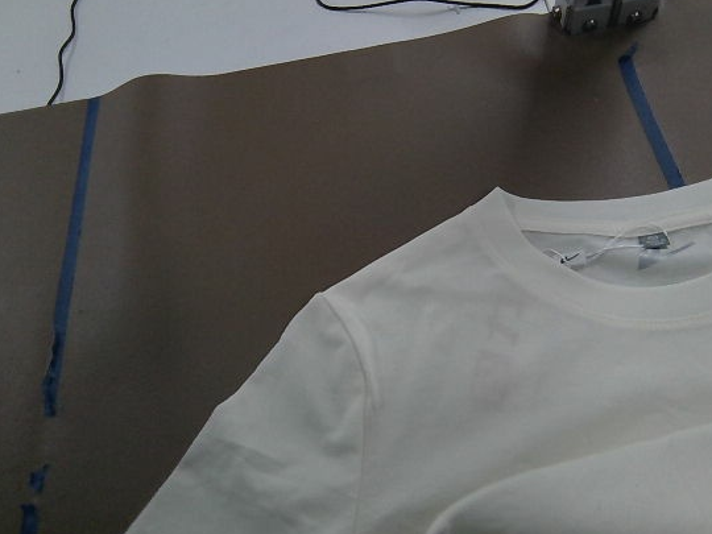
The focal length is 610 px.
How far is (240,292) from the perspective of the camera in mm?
386

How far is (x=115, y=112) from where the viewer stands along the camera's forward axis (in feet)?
1.572

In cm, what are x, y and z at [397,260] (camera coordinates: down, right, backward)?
(-0.4, 2.6, -37.8)

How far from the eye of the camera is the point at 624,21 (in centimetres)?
43.3

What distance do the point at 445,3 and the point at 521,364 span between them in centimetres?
45.1

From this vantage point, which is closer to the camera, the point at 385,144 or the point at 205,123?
the point at 385,144

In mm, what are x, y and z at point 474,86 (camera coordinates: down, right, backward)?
(-131, 86, -438)

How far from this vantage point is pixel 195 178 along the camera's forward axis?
0.435 metres

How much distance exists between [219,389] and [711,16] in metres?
0.431

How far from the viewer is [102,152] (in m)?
0.460

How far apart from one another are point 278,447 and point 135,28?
550 millimetres

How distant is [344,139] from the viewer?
0.432m

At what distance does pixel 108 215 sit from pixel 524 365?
29.7cm

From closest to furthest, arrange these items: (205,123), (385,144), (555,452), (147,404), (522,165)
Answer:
(555,452) < (147,404) < (522,165) < (385,144) < (205,123)

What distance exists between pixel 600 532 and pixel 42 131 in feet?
1.534

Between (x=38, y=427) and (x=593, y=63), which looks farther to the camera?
(x=593, y=63)

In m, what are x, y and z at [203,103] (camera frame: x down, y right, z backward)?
(-0.126, -0.117, -0.470)

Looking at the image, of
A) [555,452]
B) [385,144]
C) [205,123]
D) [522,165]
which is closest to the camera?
[555,452]

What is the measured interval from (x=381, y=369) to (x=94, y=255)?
8.44 inches

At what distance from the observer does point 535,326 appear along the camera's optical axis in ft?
1.127

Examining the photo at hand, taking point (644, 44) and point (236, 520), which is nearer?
point (236, 520)

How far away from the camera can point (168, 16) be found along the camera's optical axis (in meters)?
0.690

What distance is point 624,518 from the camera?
24.1 cm
